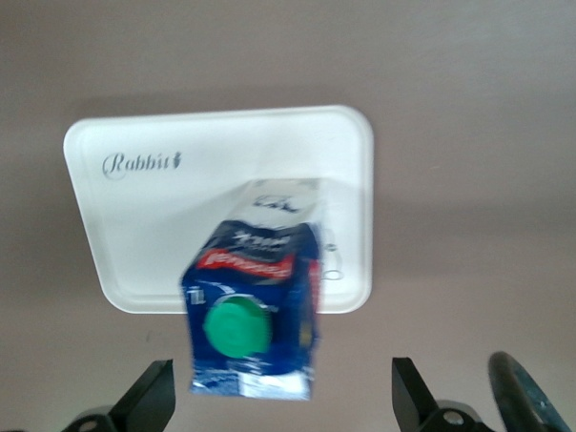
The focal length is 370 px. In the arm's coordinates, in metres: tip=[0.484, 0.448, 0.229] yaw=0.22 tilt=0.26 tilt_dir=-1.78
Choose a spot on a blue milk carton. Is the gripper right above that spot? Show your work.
Blue milk carton: at (251, 285)
Where the gripper would land: (295, 312)
Gap right in the picture ~ -0.024 m
Gap up in the picture ~ 0.015 m
Picture right, in the arm's axes = (cos(yaw), sin(yaw)) = (cos(0.22), sin(0.22)) = (0.976, 0.218)
Picture up, in the arm's axes = (-sin(yaw), cos(yaw)) = (-0.218, 0.976)
Move = gap right * picture right + gap up * picture up = -0.024 * (0.976, 0.218) + 0.015 * (-0.218, 0.976) = (-0.027, 0.009) m
Goal = tip + move = (0.484, 0.448) + (-0.027, 0.009) = (0.457, 0.457) m
Length of the move = sqrt((-0.027)**2 + 0.009**2) = 0.028 m
Lined up (within 0.02 m)? 0.028 >= 0.02, so no
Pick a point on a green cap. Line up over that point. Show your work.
Green cap: at (236, 326)
Where the gripper would land: (295, 312)
Gap right in the picture ~ -0.032 m
Gap up in the picture ~ -0.004 m
Picture right, in the arm's axes = (cos(yaw), sin(yaw)) = (cos(0.22), sin(0.22)) = (0.976, 0.218)
Picture up, in the arm's axes = (-sin(yaw), cos(yaw)) = (-0.218, 0.976)
Move = gap right * picture right + gap up * picture up = -0.032 * (0.976, 0.218) + (-0.004) * (-0.218, 0.976) = (-0.030, -0.011) m
Goal = tip + move = (0.484, 0.448) + (-0.030, -0.011) = (0.454, 0.437) m
Length of the move = sqrt((-0.030)**2 + (-0.011)**2) = 0.032 m
Lined up before moving (within 0.02 m)? 0.032 >= 0.02, so no
